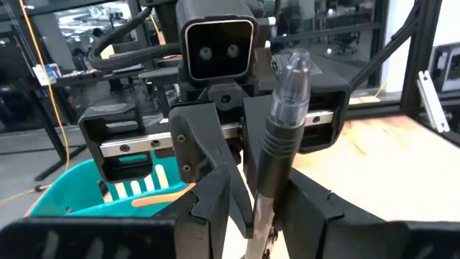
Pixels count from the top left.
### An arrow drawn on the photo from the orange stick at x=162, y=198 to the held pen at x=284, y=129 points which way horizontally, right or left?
right

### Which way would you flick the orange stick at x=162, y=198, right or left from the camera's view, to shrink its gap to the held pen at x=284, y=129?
right

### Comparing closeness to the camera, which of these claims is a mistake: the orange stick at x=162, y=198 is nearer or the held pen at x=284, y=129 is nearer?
the orange stick is nearer

